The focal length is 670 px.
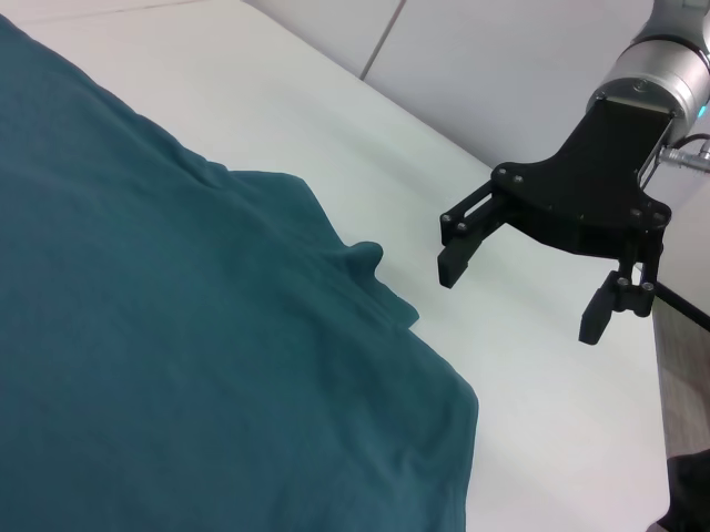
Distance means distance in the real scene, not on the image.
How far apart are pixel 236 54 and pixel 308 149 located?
15.7 centimetres

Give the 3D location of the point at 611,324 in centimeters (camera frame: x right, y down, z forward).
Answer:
(24.3, 4.9, 62.8)

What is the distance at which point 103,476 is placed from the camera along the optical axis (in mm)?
279

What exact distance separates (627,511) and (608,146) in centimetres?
22.9

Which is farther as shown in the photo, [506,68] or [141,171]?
[506,68]

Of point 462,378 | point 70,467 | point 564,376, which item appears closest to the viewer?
point 70,467

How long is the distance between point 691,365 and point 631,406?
5.078 ft

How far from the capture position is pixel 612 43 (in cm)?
70.3

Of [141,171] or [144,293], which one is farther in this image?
[141,171]

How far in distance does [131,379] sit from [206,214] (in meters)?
0.152

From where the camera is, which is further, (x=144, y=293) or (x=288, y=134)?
(x=288, y=134)

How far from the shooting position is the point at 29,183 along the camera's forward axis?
38.7 centimetres

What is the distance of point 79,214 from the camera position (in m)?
0.388

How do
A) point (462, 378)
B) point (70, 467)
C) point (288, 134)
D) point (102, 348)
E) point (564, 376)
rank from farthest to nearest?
point (288, 134) > point (564, 376) > point (462, 378) > point (102, 348) > point (70, 467)

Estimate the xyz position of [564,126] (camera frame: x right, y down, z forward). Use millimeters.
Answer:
(240, -160, 755)

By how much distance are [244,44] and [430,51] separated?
0.214 meters

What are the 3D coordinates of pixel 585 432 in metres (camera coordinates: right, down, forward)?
(0.164, 0.113, 0.472)

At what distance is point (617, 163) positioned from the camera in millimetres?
368

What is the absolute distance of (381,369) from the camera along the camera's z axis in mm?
411

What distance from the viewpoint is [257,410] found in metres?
0.343

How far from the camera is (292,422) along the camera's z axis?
1.140ft

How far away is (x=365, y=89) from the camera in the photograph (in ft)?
2.590

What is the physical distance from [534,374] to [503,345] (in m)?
0.030
